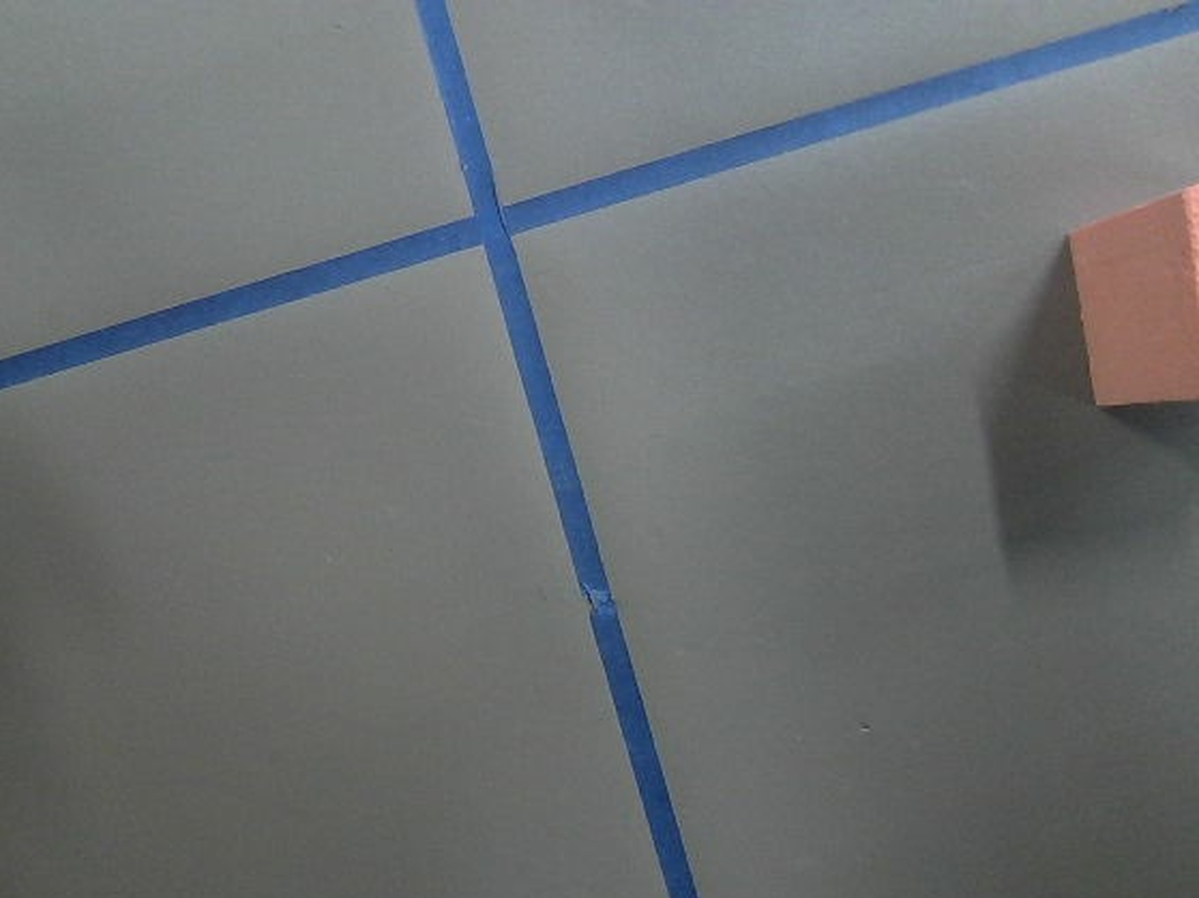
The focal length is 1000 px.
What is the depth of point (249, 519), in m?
0.350
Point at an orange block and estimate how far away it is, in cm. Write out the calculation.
Pixel: (1135, 258)
Endpoints: (1134, 208), (1134, 401)
Size in the image = 401 - 208 = 193 px
True size ≈ 5.8 cm
Depth = focal length · true size / size in the image = 1000 · 5.8 / 193 = 30.1 cm
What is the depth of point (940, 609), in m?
0.342
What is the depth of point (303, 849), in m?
0.359
